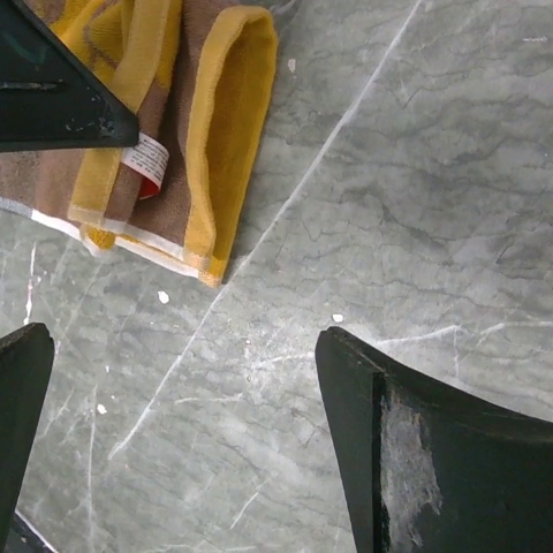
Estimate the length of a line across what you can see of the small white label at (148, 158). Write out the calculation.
True size: about 1.8 cm
Opposite edges: (133, 148), (165, 170)
Size in the image = sqrt((165 - 133)^2 + (170 - 148)^2) = 39 px
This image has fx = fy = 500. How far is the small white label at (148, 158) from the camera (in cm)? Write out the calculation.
Depth = focal length * true size / size in the image = 500 * 1.8 / 39 = 23.1 cm
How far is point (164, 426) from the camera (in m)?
0.282
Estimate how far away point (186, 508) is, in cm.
28.0
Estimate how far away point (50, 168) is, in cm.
24.9
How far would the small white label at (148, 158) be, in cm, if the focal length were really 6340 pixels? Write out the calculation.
Depth = focal length * true size / size in the image = 6340 * 1.8 / 39 = 292.6 cm
